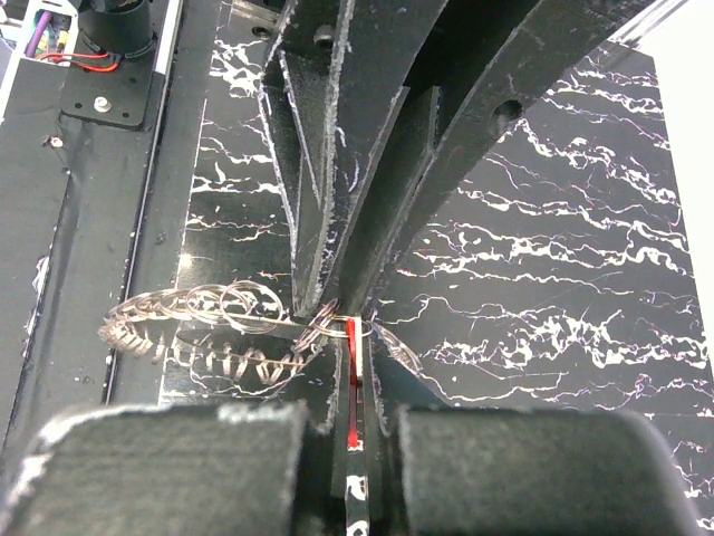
(1) Depth estimate for pixel <469, 323>, please. Tell me briefly.
Solution: Estimated at 491 mm.
(2) Check if pixel <374, 268> is closer to camera than pixel <614, 353>. Answer yes or no.
Solution: yes
(3) Give me the difference in range between pixel <542, 141> and pixel <167, 38>, the first being farther. Tell me briefly.
Solution: Something like 148 mm.
(4) Can you measure pixel <585, 111> to pixel <219, 36>? Answer in a sentence.
Solution: They're about 523 mm apart.
